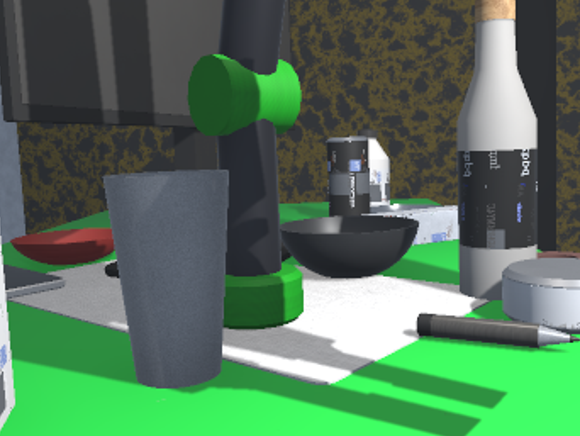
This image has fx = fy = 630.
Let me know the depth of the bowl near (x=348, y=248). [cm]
Approximately 54.9 centimetres.

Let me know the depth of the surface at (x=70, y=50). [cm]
Approximately 46.6 centimetres.

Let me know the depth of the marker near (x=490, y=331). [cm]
Approximately 37.9 centimetres.

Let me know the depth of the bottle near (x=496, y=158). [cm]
Approximately 47.3 centimetres.

